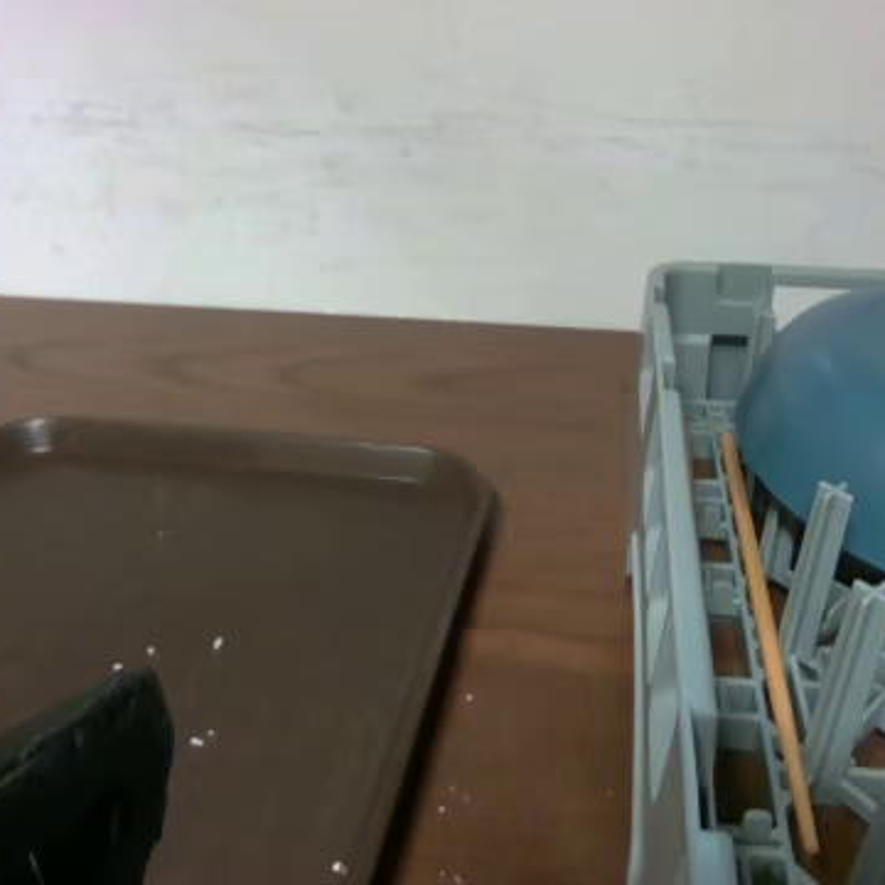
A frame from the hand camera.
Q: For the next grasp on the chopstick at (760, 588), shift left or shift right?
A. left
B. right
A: B
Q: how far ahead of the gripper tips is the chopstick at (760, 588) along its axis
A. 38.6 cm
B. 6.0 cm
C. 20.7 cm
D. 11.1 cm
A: C
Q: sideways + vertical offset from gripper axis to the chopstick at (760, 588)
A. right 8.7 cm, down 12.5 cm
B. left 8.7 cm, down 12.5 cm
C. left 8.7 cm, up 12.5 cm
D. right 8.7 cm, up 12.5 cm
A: A
